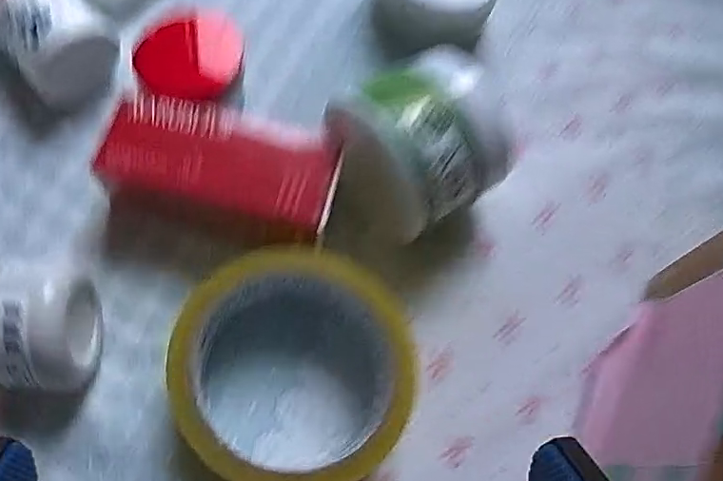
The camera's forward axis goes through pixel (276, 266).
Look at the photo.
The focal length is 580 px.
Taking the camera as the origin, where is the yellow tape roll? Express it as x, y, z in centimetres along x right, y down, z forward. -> (0.5, 3.4, 25.2)
